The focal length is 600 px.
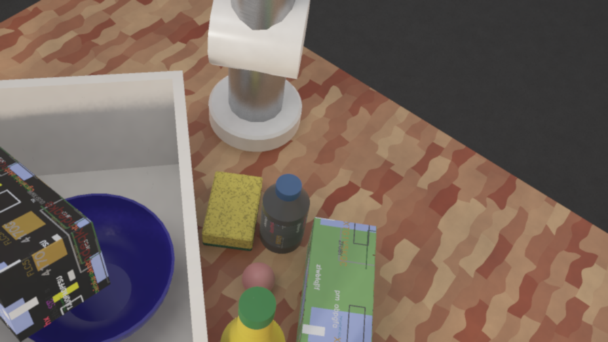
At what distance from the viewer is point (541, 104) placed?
7.083ft

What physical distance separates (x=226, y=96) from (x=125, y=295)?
0.315 metres

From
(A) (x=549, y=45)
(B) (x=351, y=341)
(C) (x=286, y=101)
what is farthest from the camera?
(A) (x=549, y=45)

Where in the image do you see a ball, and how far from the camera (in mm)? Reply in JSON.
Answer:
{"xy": [258, 276], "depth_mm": 699}

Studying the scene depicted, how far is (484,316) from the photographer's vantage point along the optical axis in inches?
29.24

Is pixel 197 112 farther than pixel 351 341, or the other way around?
pixel 197 112

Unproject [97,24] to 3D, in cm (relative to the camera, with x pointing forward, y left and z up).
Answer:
(96.8, 33.5, 23.8)

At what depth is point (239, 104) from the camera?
819 millimetres

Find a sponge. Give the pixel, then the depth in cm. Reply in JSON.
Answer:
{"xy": [232, 211], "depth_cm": 75.7}

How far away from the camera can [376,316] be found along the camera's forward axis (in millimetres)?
728

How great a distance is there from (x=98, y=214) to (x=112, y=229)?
0.025 m

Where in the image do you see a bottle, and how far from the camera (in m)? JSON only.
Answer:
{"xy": [283, 214], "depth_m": 0.694}

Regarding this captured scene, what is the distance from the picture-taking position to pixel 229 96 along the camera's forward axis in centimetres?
83.5

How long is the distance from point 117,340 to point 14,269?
154 mm

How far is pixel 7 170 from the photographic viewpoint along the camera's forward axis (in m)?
0.603

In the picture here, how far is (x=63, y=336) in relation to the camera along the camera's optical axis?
2.129ft

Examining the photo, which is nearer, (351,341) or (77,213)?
(77,213)

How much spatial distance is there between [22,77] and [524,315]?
2.548 feet

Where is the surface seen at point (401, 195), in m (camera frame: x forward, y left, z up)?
(0.836, -0.136, -0.034)

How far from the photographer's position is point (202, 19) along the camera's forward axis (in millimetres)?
1001
